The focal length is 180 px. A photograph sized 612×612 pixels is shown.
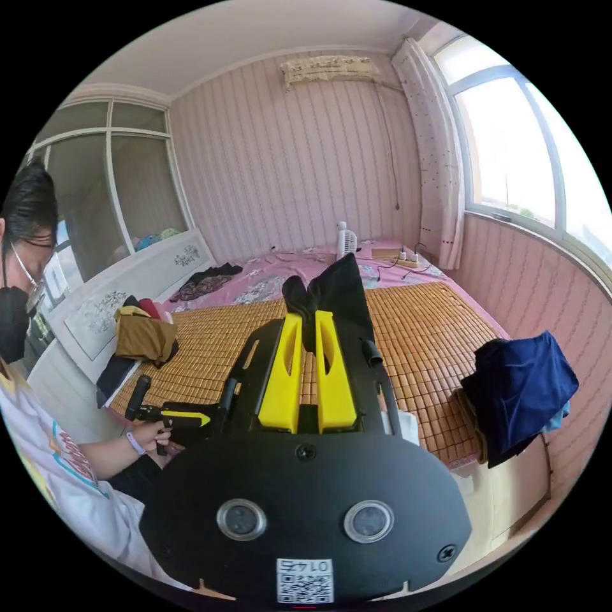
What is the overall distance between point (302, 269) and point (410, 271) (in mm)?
818

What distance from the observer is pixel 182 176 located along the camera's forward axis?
59.13 inches

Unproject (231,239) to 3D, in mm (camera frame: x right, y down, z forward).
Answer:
(-899, -904, 2036)

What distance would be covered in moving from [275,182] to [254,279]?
115.0cm

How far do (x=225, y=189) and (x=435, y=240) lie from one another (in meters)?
2.388

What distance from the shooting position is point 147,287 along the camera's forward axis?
1.234 m

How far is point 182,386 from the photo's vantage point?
0.611m

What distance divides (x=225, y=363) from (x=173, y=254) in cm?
157.2

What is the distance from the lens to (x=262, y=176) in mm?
1592

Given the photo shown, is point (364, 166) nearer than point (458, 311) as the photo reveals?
No

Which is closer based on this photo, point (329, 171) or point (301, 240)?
point (329, 171)

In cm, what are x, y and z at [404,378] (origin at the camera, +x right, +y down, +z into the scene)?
(31.9, 20.9, 49.7)

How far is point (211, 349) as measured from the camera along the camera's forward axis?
0.784 meters

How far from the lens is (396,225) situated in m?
1.823

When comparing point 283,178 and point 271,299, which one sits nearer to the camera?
point 271,299

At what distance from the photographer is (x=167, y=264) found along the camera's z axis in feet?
4.801

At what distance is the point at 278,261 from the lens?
5.666 ft

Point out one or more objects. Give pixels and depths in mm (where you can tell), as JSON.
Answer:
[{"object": "small fan", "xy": [345, 240], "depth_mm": 1263}, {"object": "black pants", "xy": [337, 287]}, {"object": "mustard garment", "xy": [143, 334], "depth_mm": 714}]
